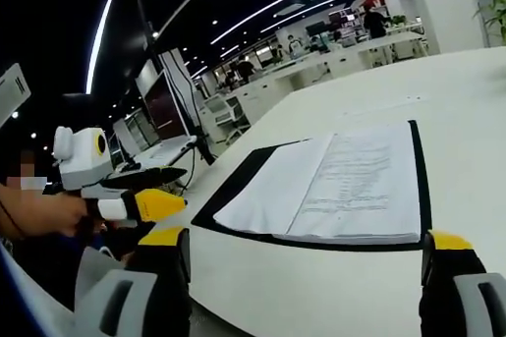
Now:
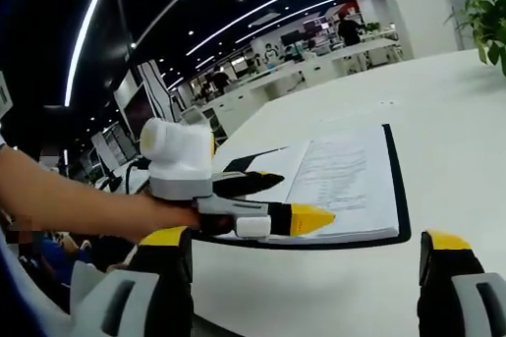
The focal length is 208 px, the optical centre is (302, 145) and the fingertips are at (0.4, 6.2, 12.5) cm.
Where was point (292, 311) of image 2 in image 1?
[302, 313]
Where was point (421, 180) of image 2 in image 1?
[445, 182]
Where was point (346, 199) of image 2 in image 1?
[367, 199]
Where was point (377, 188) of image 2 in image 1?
[400, 189]
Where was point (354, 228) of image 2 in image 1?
[373, 230]
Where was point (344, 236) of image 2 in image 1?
[362, 238]
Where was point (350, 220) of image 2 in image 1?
[370, 221]
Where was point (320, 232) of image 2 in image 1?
[338, 232]
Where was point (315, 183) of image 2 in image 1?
[337, 179]
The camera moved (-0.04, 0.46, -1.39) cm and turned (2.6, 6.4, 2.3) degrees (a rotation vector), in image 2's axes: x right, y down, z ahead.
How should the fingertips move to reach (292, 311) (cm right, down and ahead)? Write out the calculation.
Match in image 1: (302, 313)
Lens distortion: large, but it has little effect on this depth
Corrected for the turn = (302, 313) rotated by (-2.6, -6.4, -2.3) degrees = (285, 330)
Parallax in y = 330 - 311 = 19 px
Pixels from centre = 330 - 145 = 185 px
Depth = (focal length * move down - pixels from centre * move ahead) / parallax = (208 * 0.46 - 185 * (-1.39)) / 19 = (95.68 - (-257.15)) / 19 = 352.83 / 19 = 18.6 cm
Right of the camera: about -1.2 cm
Down from the camera: about 19.6 cm
From the fingertips = (right, down, depth) - fingertips = (-1.2, 19.6, 18.6) - (0.4, 6.2, 12.5) = (-1.6, 13.4, 6.1) cm
Between the fingers? no
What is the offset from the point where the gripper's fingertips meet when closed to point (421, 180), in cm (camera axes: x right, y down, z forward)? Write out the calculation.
Match in image 1: (445, 182)
Lens distortion: too large to triangulate
Depth: about 28.1 cm
Right of the camera: about 18.4 cm
Down from the camera: about 5.5 cm
From the fingertips = (right, down, depth) - fingertips = (18.4, 5.5, 28.1) - (0.4, 6.2, 12.5) = (18.0, -0.7, 15.6) cm
Between the fingers? no
